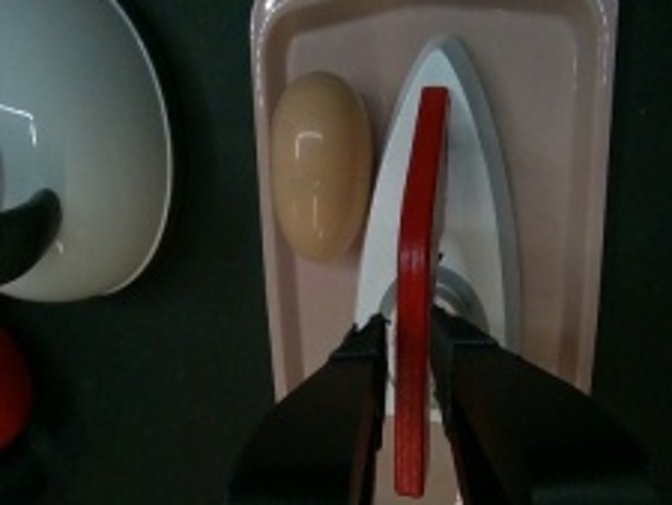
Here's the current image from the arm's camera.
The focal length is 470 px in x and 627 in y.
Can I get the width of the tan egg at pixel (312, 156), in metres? approximately 0.043 metres
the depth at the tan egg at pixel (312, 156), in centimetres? approximately 18.9 centimetres
